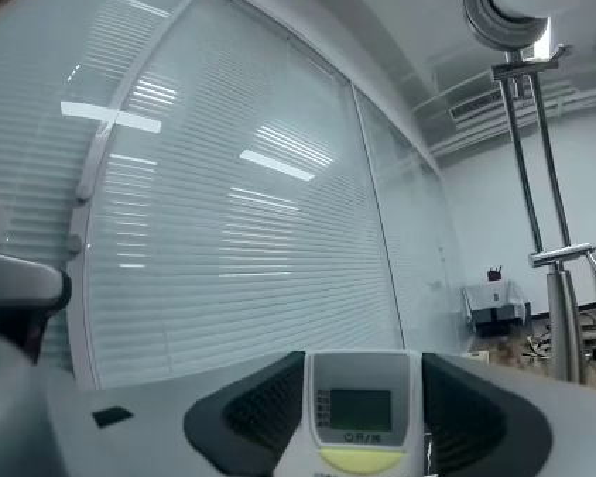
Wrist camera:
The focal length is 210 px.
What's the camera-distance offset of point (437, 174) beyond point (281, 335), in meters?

About 1.98 m

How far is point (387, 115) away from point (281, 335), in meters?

About 1.93 m

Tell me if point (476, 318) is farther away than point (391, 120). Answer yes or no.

Yes

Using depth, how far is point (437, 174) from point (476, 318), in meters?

About 2.14 m

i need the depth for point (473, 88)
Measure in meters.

About 2.00 m

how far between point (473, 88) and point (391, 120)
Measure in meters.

About 1.91 m

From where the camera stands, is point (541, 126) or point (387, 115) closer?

Point (541, 126)

